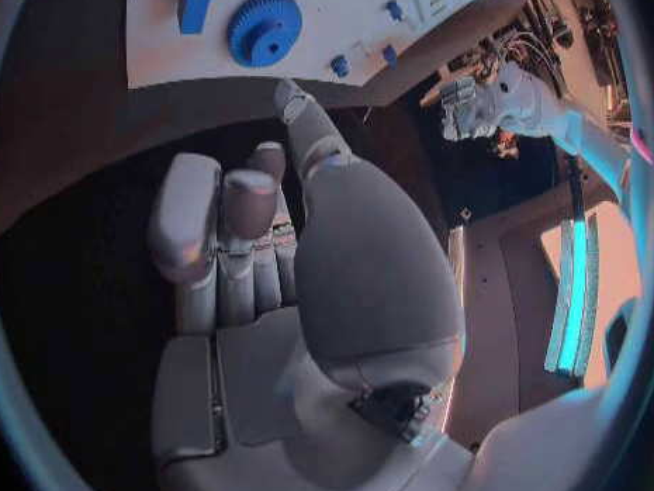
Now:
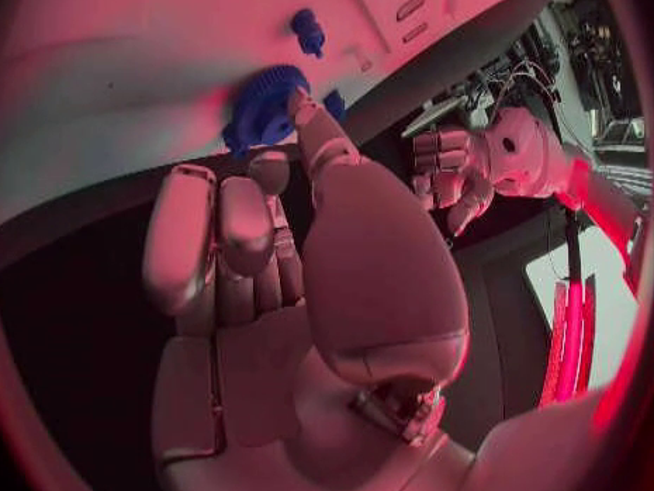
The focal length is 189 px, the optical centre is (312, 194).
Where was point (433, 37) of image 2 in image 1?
[449, 14]
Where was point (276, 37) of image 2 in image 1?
[379, 12]
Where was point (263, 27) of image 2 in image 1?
[377, 7]
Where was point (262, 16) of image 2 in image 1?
[379, 2]
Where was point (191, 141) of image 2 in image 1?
[315, 65]
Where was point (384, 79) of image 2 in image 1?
[417, 42]
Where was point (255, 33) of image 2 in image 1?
[373, 9]
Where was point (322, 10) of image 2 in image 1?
[399, 2]
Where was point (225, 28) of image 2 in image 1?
[366, 4]
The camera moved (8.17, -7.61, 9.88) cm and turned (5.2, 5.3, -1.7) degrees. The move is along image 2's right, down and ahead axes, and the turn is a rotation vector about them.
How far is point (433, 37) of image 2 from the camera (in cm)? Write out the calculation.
In image 1: (449, 14)
Lens distortion: too large to triangulate
Depth by eye: about 14.7 cm
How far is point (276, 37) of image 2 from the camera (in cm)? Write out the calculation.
In image 1: (379, 12)
Lens distortion: too large to triangulate
Depth by eye: about 8.8 cm
